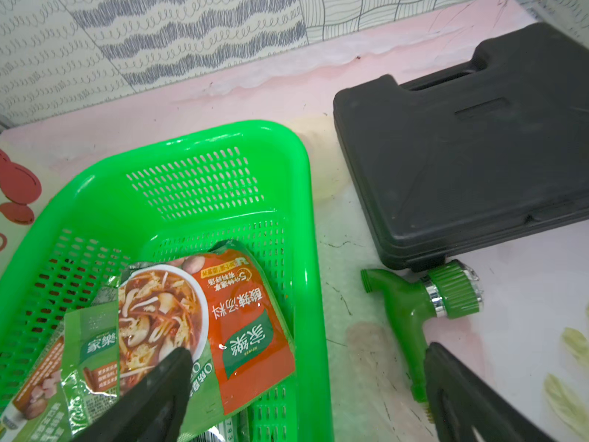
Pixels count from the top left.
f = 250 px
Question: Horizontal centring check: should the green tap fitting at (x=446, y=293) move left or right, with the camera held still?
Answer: left

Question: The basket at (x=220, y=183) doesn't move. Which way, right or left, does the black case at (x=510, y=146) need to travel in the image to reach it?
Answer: left

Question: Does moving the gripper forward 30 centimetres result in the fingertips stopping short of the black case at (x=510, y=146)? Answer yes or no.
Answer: no

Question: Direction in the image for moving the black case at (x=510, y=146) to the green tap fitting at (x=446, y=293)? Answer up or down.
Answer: down

